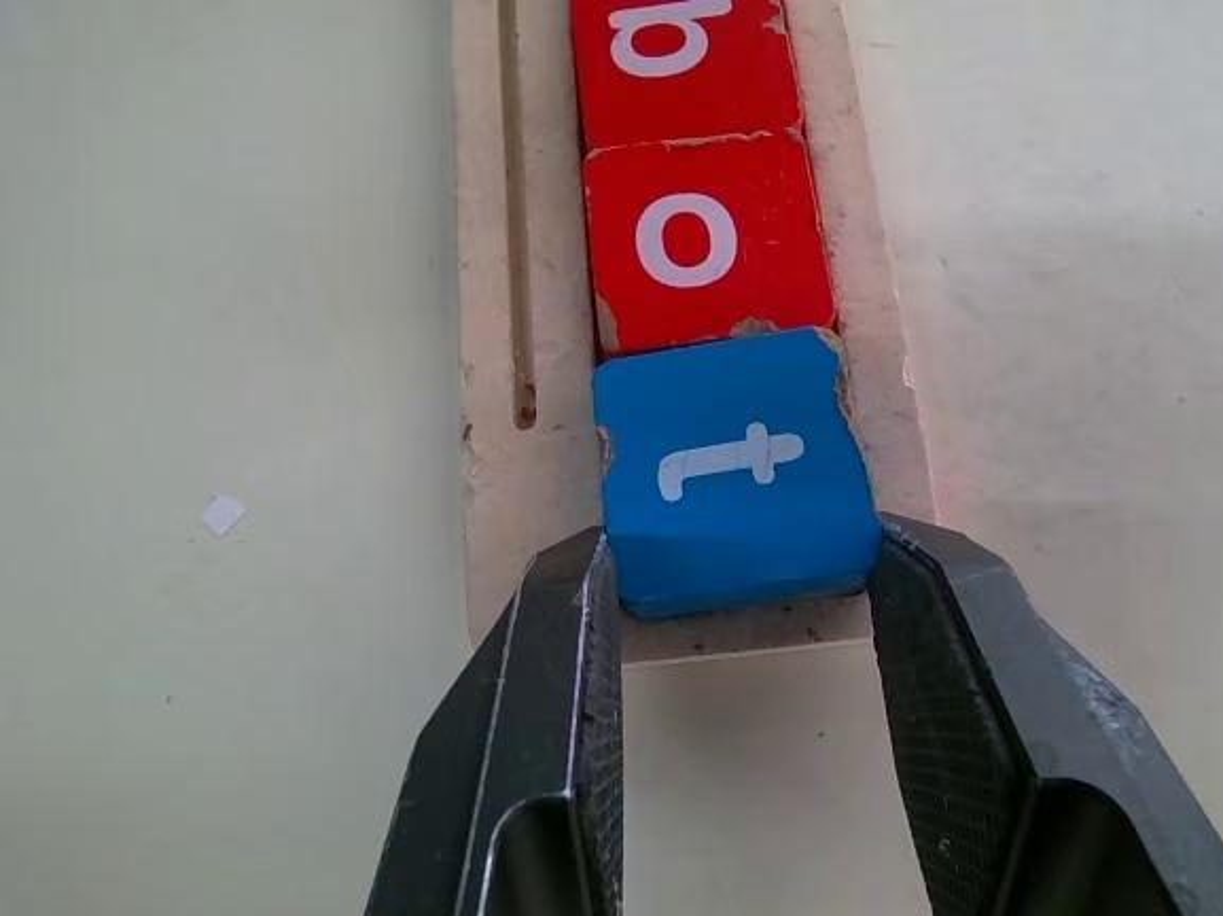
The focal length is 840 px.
[request] Judging by the image, how wide do you think the blue block is (mm)? No need to be exact.
[reply] 30 mm
[request] Estimate depth: the blue block. I need it in mm. No need to be exact.
[reply] 97 mm
